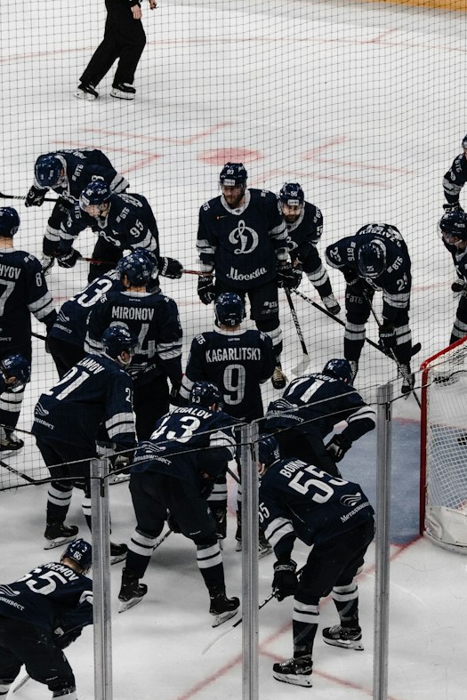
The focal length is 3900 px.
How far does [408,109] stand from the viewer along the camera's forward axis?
90.8 feet

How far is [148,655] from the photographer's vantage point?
11.7 m

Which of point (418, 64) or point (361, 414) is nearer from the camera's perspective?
point (361, 414)

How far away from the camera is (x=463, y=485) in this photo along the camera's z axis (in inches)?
543

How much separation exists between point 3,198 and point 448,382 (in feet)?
35.7

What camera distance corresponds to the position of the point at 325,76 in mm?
28809

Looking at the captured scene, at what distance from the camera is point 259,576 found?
1169cm

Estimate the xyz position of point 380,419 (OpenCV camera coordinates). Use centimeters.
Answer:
(45, 21, 1187)

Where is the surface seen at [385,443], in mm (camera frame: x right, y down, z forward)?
(465, 286, 11916)

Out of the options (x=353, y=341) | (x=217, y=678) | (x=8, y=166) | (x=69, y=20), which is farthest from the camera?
(x=69, y=20)

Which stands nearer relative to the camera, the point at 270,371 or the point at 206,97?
the point at 270,371

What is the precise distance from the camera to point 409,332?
19.3 metres

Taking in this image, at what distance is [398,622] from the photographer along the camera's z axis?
504 inches

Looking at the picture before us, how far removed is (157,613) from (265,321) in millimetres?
7977

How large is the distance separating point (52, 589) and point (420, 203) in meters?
12.9

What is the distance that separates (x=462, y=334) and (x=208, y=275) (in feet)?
4.36

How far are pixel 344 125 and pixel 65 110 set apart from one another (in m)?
2.03

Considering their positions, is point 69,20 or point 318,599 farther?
point 69,20

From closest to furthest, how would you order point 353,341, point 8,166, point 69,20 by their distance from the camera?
point 353,341, point 8,166, point 69,20

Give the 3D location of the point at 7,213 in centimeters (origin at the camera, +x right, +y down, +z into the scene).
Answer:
(-104, -63, 1787)

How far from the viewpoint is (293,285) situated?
64.4 ft

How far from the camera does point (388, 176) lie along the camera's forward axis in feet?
83.0

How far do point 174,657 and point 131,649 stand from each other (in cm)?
28
